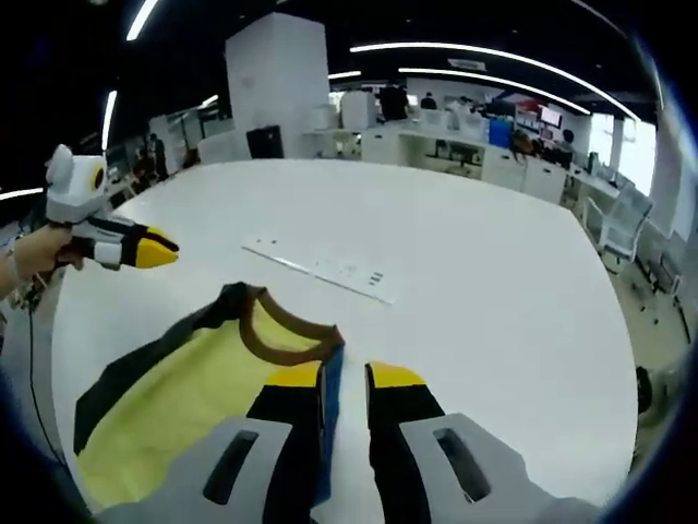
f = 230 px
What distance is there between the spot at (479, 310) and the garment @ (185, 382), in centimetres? approx 35.3 cm
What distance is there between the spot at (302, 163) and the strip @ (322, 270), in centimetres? approx 73.5 cm
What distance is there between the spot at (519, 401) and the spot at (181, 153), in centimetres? approx 760.7 cm
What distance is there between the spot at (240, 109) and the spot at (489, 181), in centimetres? approx 311.8 cm
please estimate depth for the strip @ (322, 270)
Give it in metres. It's 0.335 m away.
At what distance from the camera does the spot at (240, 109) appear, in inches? Somewhere near 95.5 in.
